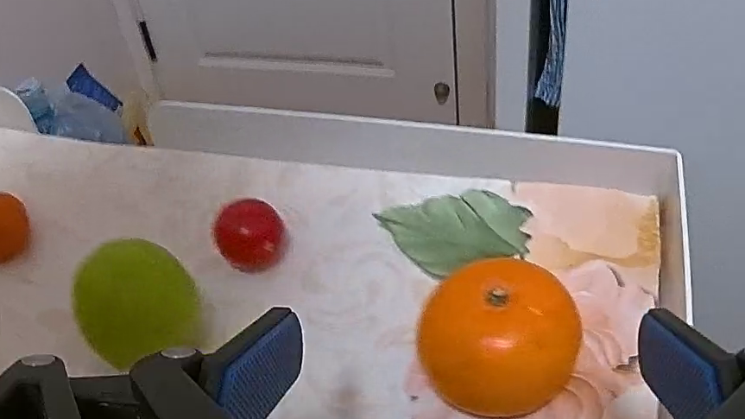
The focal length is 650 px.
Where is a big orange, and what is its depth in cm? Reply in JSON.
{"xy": [499, 336], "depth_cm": 20.5}
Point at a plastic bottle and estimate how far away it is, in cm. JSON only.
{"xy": [67, 109], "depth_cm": 94.3}
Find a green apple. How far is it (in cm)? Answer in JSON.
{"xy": [136, 301], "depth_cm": 21.1}
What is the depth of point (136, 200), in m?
0.308
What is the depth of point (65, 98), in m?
0.945
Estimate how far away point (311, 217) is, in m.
0.298
